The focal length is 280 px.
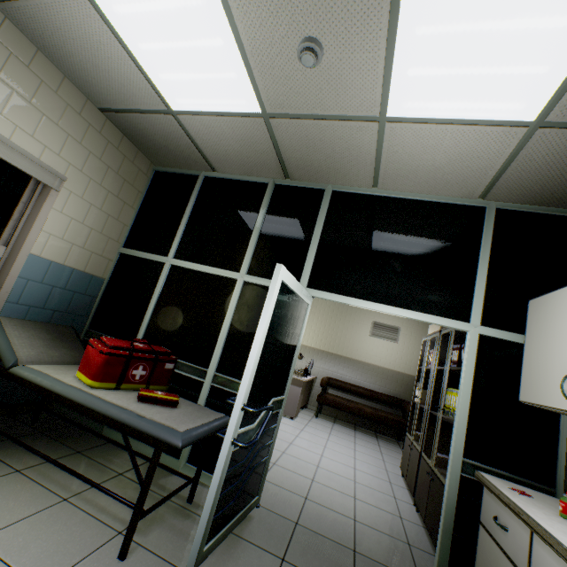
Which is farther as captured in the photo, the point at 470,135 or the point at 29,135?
the point at 29,135

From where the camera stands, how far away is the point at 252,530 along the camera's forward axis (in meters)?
2.21

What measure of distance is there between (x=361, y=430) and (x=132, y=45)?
25.6 ft

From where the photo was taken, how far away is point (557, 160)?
213 centimetres

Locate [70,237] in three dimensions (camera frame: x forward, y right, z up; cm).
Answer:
(311, -233, 50)

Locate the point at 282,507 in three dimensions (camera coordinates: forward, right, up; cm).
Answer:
(265, -1, -209)

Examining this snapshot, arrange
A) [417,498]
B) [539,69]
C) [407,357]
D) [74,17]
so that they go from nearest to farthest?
[539,69]
[74,17]
[417,498]
[407,357]

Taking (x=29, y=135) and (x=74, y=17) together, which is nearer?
(x=74, y=17)

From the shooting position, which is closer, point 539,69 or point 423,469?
point 539,69

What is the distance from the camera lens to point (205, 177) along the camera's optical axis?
372 centimetres

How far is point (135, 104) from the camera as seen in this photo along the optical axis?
9.32 feet

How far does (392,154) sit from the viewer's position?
8.30ft

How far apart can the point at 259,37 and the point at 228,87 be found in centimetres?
54

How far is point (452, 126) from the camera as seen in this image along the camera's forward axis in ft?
6.89

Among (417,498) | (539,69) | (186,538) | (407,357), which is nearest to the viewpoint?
(539,69)

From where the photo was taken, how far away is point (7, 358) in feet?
7.29

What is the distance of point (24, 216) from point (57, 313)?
105cm

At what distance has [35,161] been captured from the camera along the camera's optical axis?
261 centimetres

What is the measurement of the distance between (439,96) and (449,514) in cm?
307

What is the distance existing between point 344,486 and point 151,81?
4.78 metres

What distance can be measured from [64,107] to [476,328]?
4414 mm

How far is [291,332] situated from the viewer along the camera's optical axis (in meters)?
2.62

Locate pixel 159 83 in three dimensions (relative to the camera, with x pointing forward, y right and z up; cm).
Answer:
(249, -109, 175)
